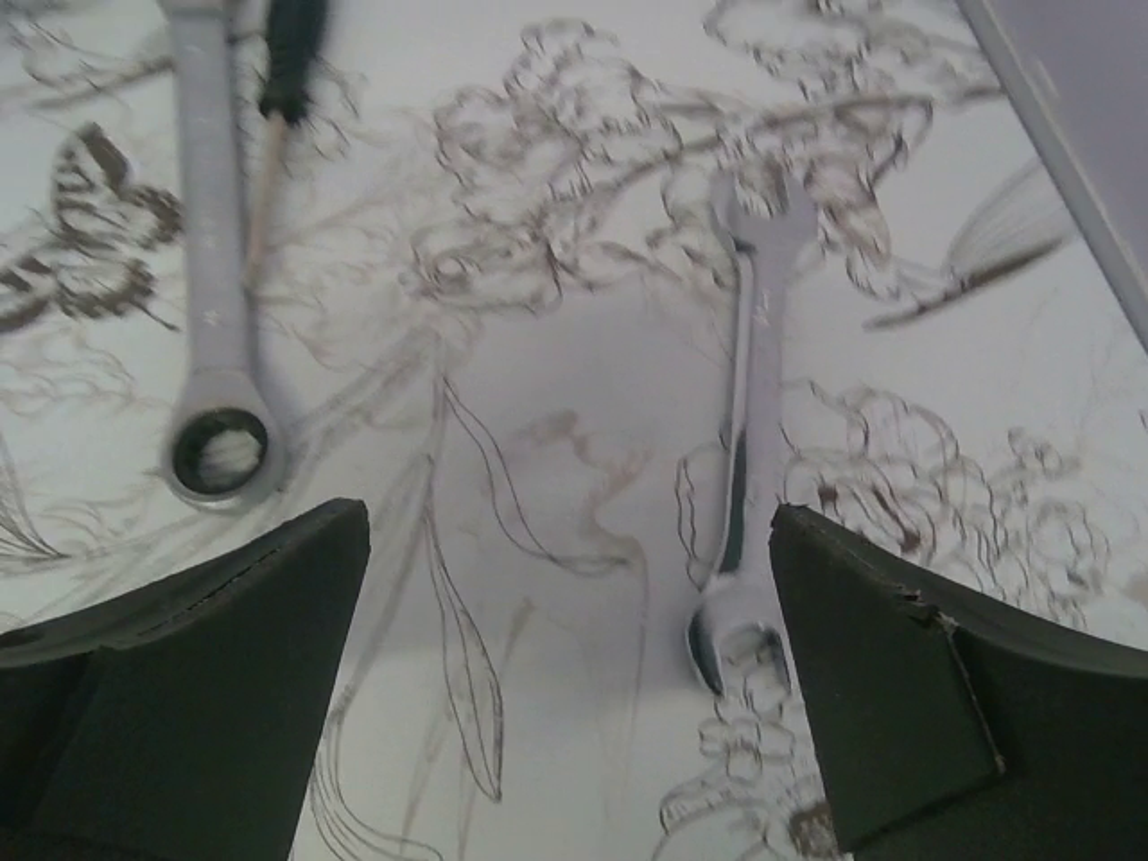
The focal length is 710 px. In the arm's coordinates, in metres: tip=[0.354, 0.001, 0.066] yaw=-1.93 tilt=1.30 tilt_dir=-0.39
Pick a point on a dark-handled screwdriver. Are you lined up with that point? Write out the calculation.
Dark-handled screwdriver: pixel (287, 72)
Where the gripper would land if it went straight down: (537, 580)
Gap right in the picture ≈ -0.094 m
Gap up in the picture ≈ 0.174 m
Picture right, in the arm's axes = (cos(yaw), sin(yaw)) = (cos(-1.93), sin(-1.93)) = (-0.352, -0.936)
Picture up, in the arm's axes = (-sin(yaw), cos(yaw)) = (0.936, -0.352)
Move = gap right * picture right + gap up * picture up = -0.094 * (-0.352, -0.936) + 0.174 * (0.936, -0.352) = (0.196, 0.027) m
New position = tip + move = (0.354, 0.001) + (0.196, 0.027) = (0.550, 0.028) m
Distance to move = sqrt(0.196^2 + 0.027^2) = 0.198 m
Lined up (within 0.02 m)? 0.198 >= 0.02, so no
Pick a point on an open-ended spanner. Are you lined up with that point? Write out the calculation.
Open-ended spanner: pixel (750, 413)
Where the gripper would land if it went straight down: (537, 580)
Gap right in the picture ≈ 0.067 m
Gap up in the picture ≈ 0.055 m
Picture right, in the arm's axes = (cos(yaw), sin(yaw)) = (cos(-1.93), sin(-1.93)) = (-0.352, -0.936)
Picture up, in the arm's axes = (-sin(yaw), cos(yaw)) = (0.936, -0.352)
Move = gap right * picture right + gap up * picture up = 0.067 * (-0.352, -0.936) + 0.055 * (0.936, -0.352) = (0.028, -0.082) m
New position = tip + move = (0.354, 0.001) + (0.028, -0.082) = (0.382, -0.081) m
Distance to move = sqrt(0.028^2 + (-0.082)^2) = 0.087 m
Lined up (within 0.02 m)? 0.087 >= 0.02, so no
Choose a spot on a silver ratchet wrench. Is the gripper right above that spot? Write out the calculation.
Silver ratchet wrench: pixel (216, 269)
Where the gripper would land if it went straight down: (537, 580)
Gap right in the picture ≈ -0.104 m
Gap up in the picture ≈ 0.092 m
Picture right, in the arm's axes = (cos(yaw), sin(yaw)) = (cos(-1.93), sin(-1.93)) = (-0.352, -0.936)
Picture up, in the arm's axes = (-sin(yaw), cos(yaw)) = (0.936, -0.352)
Move = gap right * picture right + gap up * picture up = -0.104 * (-0.352, -0.936) + 0.092 * (0.936, -0.352) = (0.123, 0.065) m
New position = tip + move = (0.354, 0.001) + (0.123, 0.065) = (0.477, 0.066) m
Distance to move = sqrt(0.123^2 + 0.065^2) = 0.139 m
Lined up (within 0.02 m)? 0.139 >= 0.02, so no
